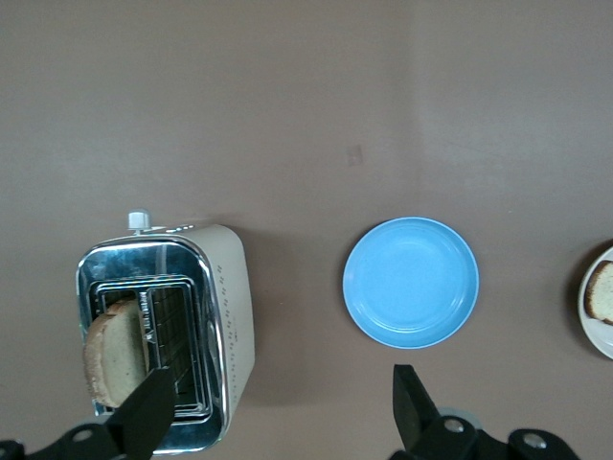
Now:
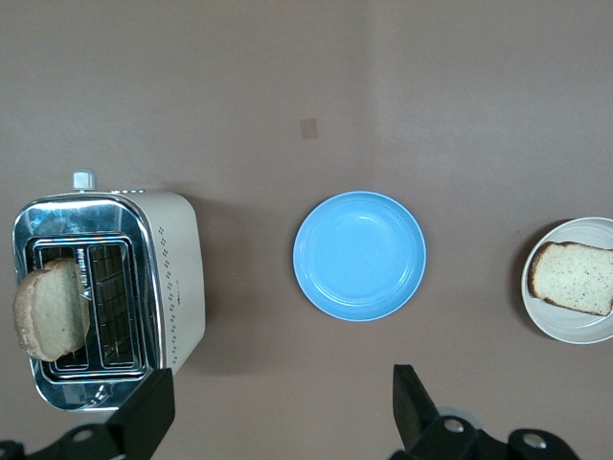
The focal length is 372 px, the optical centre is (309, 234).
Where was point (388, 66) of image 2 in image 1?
[432, 90]
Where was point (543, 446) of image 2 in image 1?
on the gripper
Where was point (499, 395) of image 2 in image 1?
[559, 421]
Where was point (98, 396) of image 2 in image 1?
hidden
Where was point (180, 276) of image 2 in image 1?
[236, 312]
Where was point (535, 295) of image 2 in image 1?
[593, 316]
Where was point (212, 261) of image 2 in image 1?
[259, 291]
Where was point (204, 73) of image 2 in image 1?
[247, 105]
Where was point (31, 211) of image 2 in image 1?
[93, 255]
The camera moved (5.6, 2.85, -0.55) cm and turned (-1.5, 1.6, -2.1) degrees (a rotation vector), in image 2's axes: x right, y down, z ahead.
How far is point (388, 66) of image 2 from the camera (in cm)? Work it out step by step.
Match in image 1: (432, 90)
Lens distortion: small
Corrected for the turn = (432, 90) rotated by (1.5, -1.6, 2.1) degrees = (427, 84)
Parallax in x = 427 - 388 = 39 px
Pixels from centre = 427 - 309 = 118 px
Depth = (focal length * move right - pixels from centre * move ahead) / parallax = (372 * 5.6 - 118 * (-0.55)) / 39 = (2083.2 - (-64.9)) / 39 = 2148.1 / 39 = 55.1 cm
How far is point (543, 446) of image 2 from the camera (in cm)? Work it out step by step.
Match in image 1: it moves with the camera, so can't triangulate
Estimated depth ~ 9.2 cm
